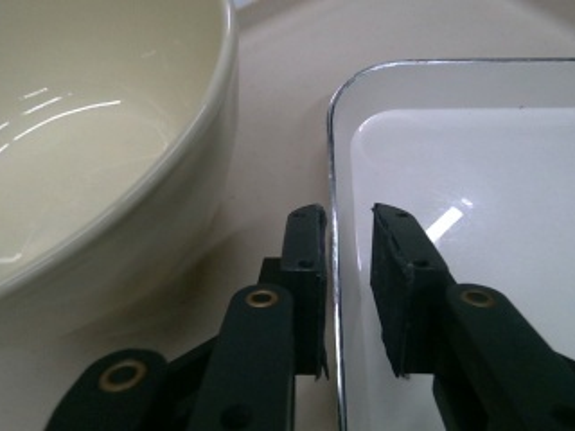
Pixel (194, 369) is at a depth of 6.4cm.
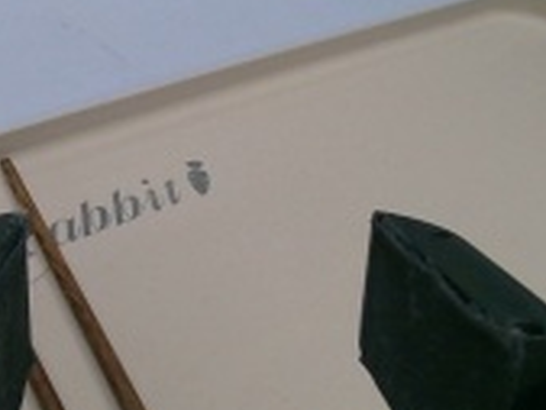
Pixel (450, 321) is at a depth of 8.7cm.
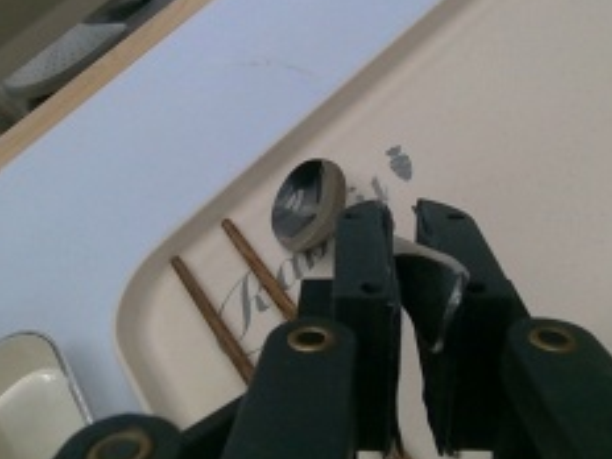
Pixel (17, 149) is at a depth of 41.9cm.
